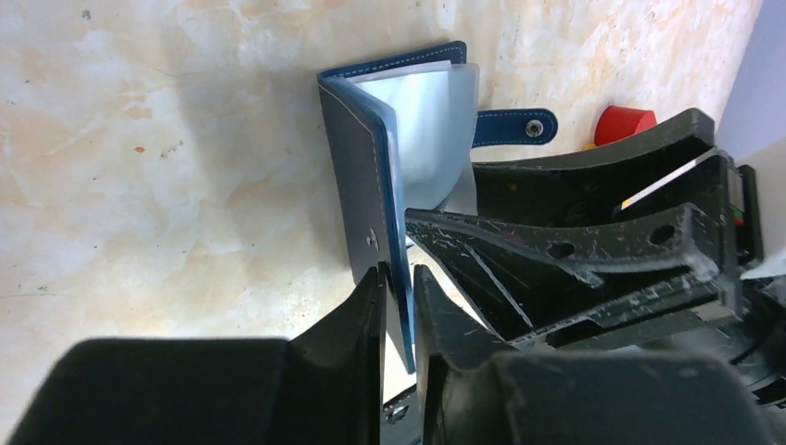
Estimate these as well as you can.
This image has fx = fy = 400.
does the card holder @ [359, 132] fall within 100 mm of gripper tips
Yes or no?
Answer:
Yes
